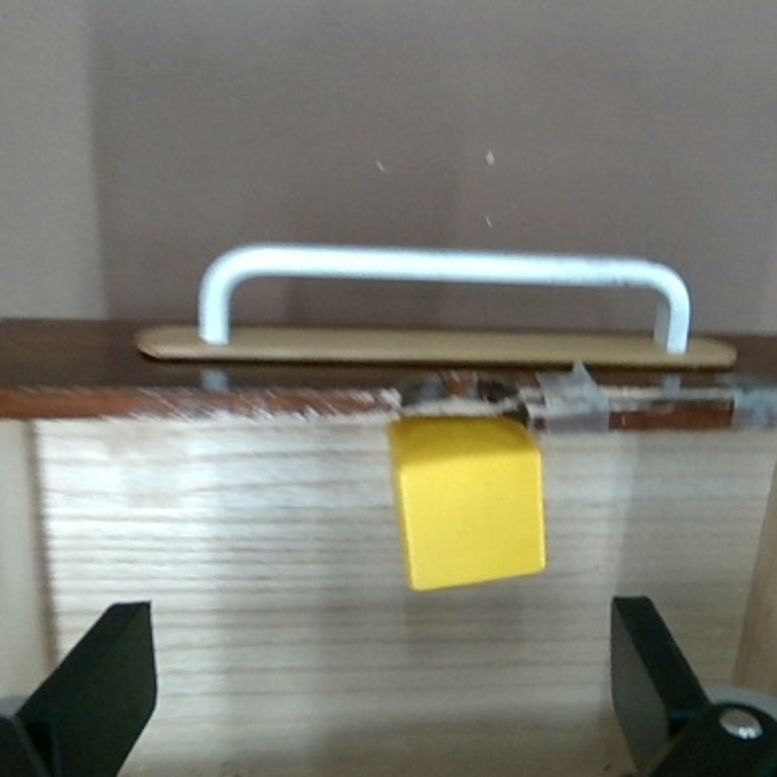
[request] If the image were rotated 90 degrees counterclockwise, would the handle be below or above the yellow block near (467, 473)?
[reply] Below
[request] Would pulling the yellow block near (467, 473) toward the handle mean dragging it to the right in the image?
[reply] No
